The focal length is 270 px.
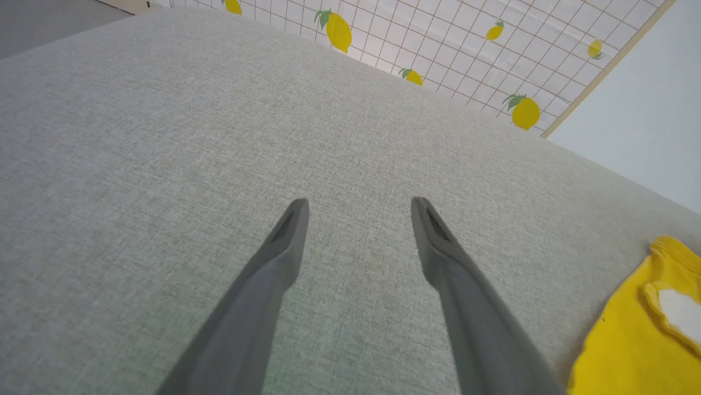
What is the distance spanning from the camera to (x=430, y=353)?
11.5 cm

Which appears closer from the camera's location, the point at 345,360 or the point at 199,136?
the point at 345,360

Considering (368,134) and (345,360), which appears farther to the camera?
(368,134)

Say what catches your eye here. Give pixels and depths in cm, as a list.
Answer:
- lemon-printed backdrop [438, 44]: 71.4 cm

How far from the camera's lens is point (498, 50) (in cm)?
68.2

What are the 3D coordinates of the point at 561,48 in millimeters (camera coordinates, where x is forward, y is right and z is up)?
(639, 522, 346)

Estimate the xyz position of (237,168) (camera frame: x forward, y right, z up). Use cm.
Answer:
(15.3, -6.4, 1.1)

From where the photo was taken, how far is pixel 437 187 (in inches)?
7.26

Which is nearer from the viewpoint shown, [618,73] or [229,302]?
[229,302]

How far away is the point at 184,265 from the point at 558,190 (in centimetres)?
28.0

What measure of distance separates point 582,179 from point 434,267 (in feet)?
0.917

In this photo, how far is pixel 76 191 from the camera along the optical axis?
12.2 cm

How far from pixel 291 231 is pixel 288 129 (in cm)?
11.4

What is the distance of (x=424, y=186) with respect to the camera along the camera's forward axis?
0.597ft

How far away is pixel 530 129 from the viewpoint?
2.602 ft

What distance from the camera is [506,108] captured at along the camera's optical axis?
776 mm

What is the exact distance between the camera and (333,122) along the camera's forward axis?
0.205m

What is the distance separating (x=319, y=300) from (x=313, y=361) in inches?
0.92
